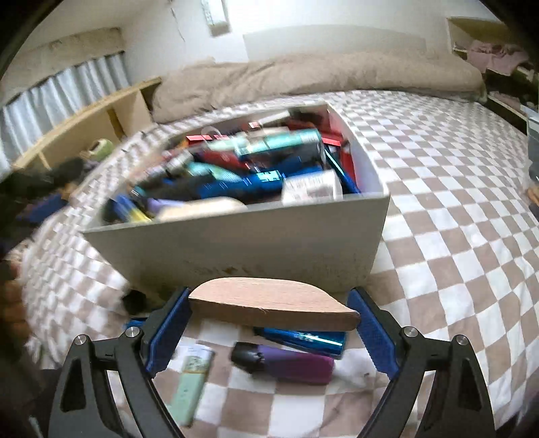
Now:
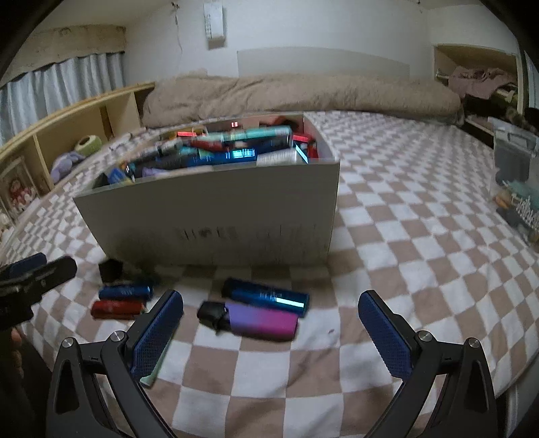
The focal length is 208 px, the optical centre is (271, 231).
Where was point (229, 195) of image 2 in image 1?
[255, 238]
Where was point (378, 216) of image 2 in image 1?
[417, 226]
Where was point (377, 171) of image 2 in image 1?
[410, 165]
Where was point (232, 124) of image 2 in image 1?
[250, 124]
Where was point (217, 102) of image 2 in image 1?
[230, 89]
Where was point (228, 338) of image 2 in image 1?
[263, 381]
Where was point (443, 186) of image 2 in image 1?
[479, 180]
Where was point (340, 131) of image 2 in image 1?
[364, 114]
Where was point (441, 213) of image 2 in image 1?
[479, 218]
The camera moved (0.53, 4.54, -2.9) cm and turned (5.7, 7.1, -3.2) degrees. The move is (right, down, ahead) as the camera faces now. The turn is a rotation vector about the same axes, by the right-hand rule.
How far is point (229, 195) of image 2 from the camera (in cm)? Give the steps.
In image 1: (255, 238)
Lens distortion: small
Without the rotation = (255, 238) rotated by (-5.7, -7.1, 3.2) degrees = (227, 258)
Shift in y = 258 - 195 = 63 px
Pixels from centre = 258 - 231 = 27 px
Depth = (focal length × move down - pixels from centre × move ahead) / shift = (208 × 4.54 - 27 × (-2.9)) / 63 = (944.32 - (-78.3)) / 63 = 1022.62 / 63 = 16.2 cm
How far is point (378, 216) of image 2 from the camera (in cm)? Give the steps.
In image 1: (417, 226)
Lens distortion: too large to triangulate
Estimated depth ≈ 25.5 cm
